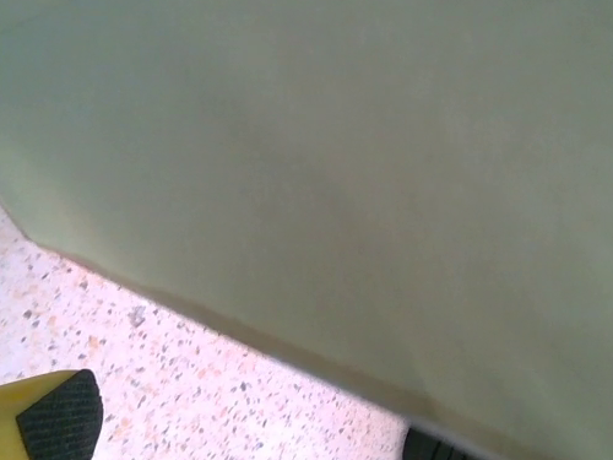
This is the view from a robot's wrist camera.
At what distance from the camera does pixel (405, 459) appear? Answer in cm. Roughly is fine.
I'd estimate 36 centimeters.
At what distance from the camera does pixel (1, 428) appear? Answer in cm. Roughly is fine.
I'd estimate 7 centimeters.
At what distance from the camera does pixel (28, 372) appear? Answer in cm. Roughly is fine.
I'd estimate 16 centimeters.
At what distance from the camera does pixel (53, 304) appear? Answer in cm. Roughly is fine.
I'd estimate 17 centimeters.
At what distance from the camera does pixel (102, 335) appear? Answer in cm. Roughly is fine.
I'd estimate 18 centimeters.
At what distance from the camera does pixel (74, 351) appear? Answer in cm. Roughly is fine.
I'd estimate 17 centimeters.
